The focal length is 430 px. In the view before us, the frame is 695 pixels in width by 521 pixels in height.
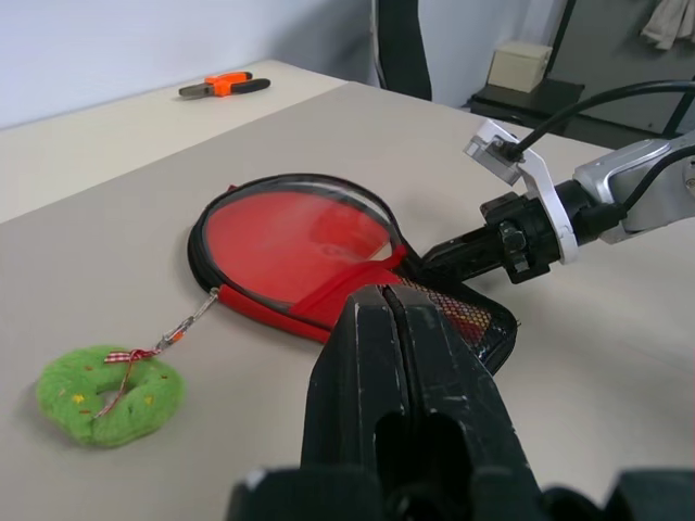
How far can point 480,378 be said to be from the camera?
0.218 ft

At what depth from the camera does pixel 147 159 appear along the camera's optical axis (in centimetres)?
50.5

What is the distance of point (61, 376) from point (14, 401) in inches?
1.12

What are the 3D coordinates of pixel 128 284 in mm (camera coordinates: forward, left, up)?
(331, 172, -17)

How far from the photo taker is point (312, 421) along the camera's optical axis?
68 mm

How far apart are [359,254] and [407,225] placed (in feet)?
0.257

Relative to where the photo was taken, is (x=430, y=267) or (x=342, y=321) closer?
(x=342, y=321)

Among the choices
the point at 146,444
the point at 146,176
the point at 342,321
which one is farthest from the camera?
the point at 146,176

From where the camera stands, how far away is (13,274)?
33.4 cm

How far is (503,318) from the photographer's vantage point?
30.6 centimetres

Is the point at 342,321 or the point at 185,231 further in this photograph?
the point at 185,231

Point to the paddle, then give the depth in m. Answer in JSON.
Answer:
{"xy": [293, 233], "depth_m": 0.388}

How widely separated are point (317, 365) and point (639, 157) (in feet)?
0.984

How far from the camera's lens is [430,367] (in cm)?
6.6

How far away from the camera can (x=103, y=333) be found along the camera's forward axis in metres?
0.290

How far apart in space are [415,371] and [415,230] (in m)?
0.358

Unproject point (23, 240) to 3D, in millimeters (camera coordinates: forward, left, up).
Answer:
(368, 284, 20)

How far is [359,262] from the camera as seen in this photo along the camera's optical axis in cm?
35.6
